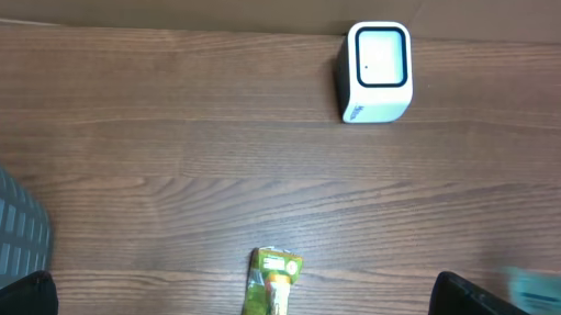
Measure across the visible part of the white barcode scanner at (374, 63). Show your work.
True span ≈ 13.8 cm
Opposite edges: (374, 22), (374, 122)
Apparent span = 122 - 22 = 100 px
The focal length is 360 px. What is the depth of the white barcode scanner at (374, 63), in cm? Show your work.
Depth = focal length * true span / apparent span = 360 * 13.8 / 100 = 49.7 cm
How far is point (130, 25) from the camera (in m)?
0.591
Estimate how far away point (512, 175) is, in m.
0.520
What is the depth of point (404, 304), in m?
0.448
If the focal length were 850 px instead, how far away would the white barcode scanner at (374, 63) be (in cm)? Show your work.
Depth = focal length * true span / apparent span = 850 * 13.8 / 100 = 117.3 cm
